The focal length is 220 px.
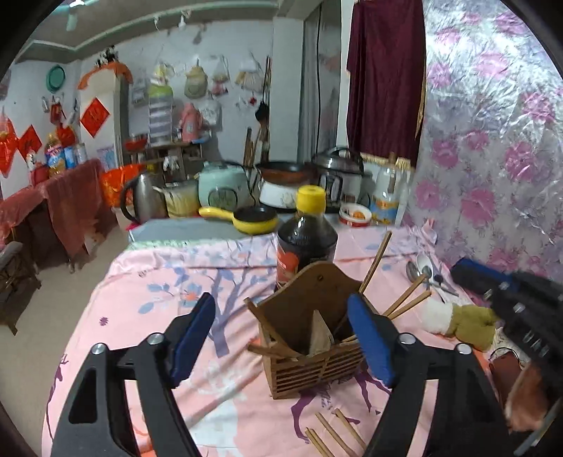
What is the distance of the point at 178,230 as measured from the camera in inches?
27.35

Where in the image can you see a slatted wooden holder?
[310,352]

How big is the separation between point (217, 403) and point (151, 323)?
0.700 feet

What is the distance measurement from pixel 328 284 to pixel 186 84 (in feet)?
7.949

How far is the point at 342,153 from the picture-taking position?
3.081 ft

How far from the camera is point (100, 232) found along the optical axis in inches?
57.74

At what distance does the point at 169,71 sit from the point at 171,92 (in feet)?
1.509

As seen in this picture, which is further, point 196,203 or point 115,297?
point 196,203

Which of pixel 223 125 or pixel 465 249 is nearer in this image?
pixel 465 249

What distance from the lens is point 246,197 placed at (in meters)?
0.857

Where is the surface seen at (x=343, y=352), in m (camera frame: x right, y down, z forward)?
(0.076, 0.142, 0.236)

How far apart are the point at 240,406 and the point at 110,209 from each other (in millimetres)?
2045

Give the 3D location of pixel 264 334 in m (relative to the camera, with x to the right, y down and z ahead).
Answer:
(-0.020, 0.103, 0.217)

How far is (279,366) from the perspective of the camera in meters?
0.209

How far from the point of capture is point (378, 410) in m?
0.224

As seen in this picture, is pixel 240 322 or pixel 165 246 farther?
pixel 165 246

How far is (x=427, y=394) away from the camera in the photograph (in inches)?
8.93

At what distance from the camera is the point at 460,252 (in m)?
0.499
